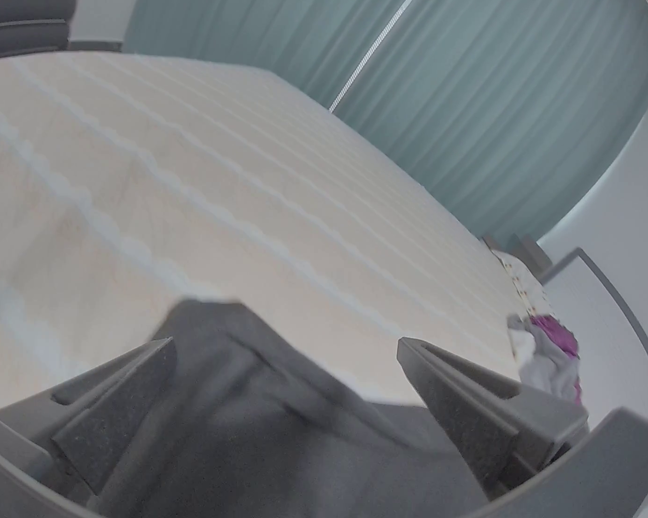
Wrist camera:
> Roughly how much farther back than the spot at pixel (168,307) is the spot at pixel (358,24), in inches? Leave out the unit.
31.9
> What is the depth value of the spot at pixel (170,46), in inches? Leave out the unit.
40.9
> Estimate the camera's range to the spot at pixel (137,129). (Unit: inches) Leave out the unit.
7.2
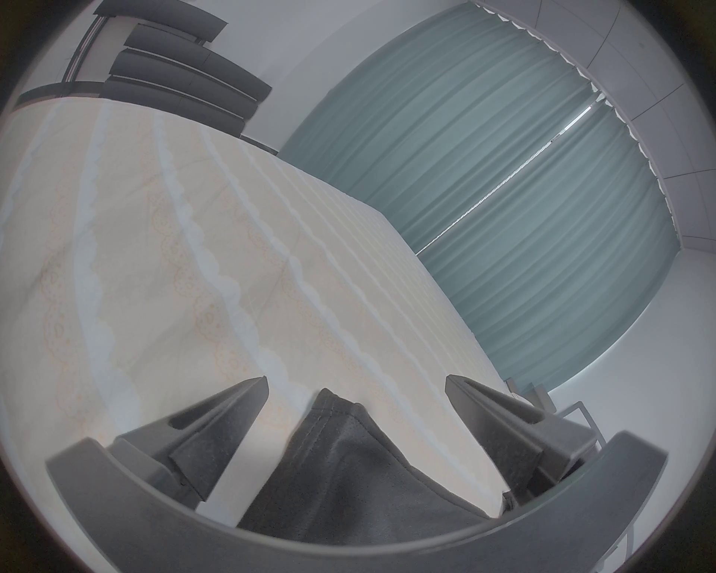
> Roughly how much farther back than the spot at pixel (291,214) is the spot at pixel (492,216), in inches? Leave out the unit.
35.2
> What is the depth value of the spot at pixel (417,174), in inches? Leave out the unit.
50.6
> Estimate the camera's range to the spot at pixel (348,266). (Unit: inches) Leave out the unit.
10.9
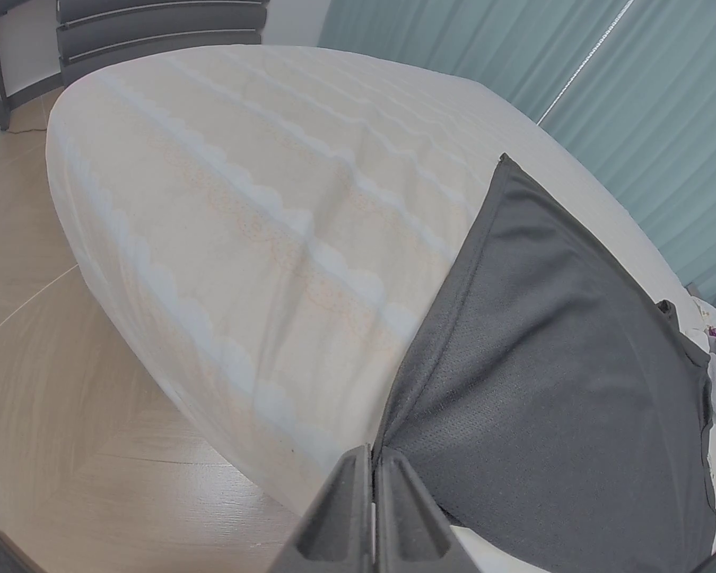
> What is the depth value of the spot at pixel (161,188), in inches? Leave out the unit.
5.7
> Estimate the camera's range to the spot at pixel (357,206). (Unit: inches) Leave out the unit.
7.2
